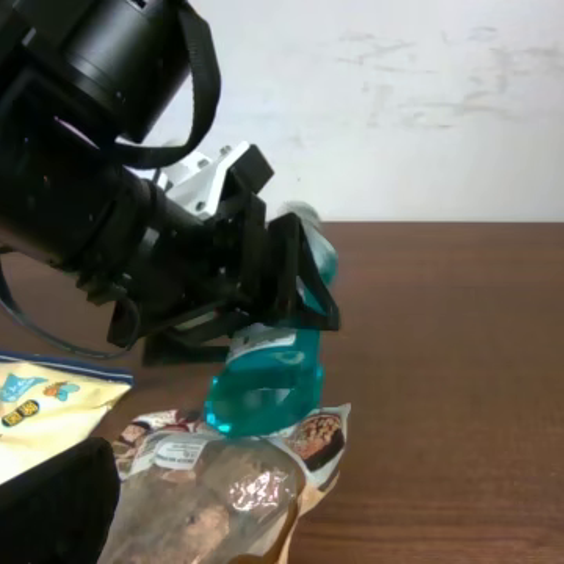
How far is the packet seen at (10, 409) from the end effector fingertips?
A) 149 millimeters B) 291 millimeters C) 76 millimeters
B
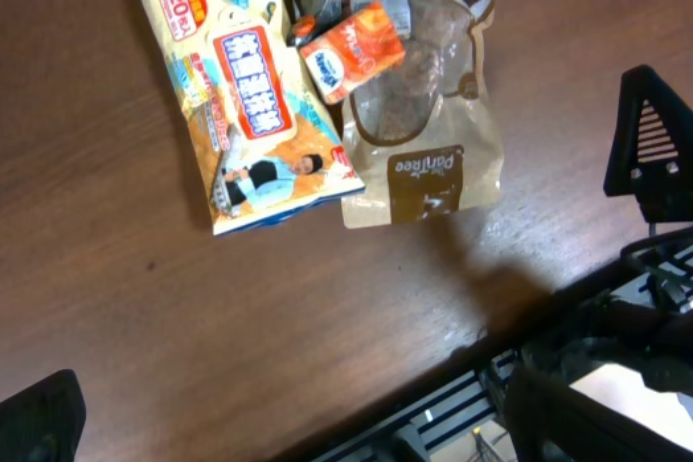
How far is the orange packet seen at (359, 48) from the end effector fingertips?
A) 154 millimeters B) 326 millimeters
B
